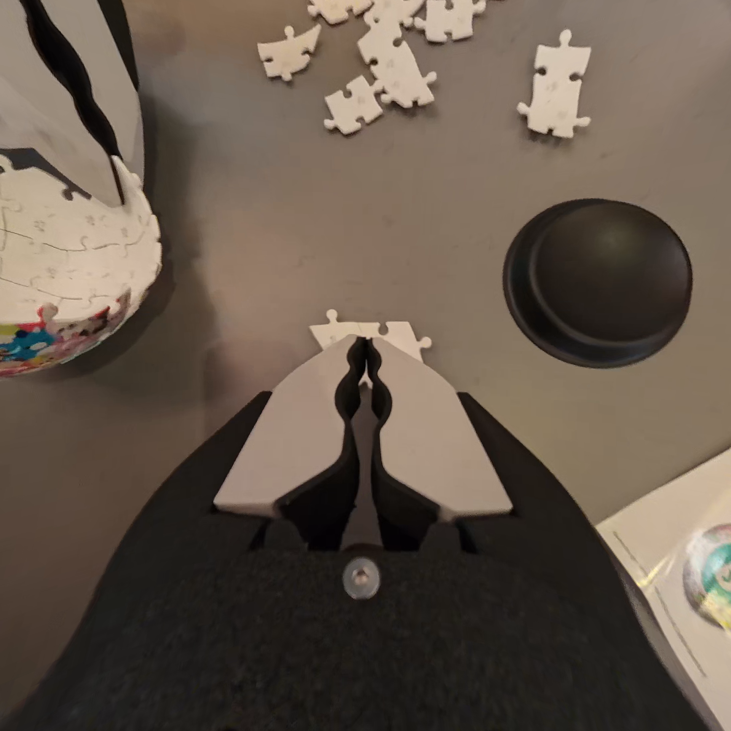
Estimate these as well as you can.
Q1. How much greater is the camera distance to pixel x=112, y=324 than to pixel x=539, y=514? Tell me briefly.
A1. The difference in camera distance, pixel x=112, y=324 minus pixel x=539, y=514, is 7.2 centimetres.

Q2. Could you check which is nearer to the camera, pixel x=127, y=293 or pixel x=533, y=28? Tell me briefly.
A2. Of the two, pixel x=127, y=293 and pixel x=533, y=28, the one nearest the camera is pixel x=127, y=293.

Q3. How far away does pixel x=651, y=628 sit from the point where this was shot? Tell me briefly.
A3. Looking through the camera, pixel x=651, y=628 is about 13.9 centimetres away.

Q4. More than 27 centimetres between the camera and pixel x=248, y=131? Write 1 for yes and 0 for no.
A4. 0

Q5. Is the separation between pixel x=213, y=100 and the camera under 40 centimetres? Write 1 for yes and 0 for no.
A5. 1

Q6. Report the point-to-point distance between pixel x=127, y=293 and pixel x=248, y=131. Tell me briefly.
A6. Straight-line distance, pixel x=127, y=293 to pixel x=248, y=131: 12.9 centimetres.

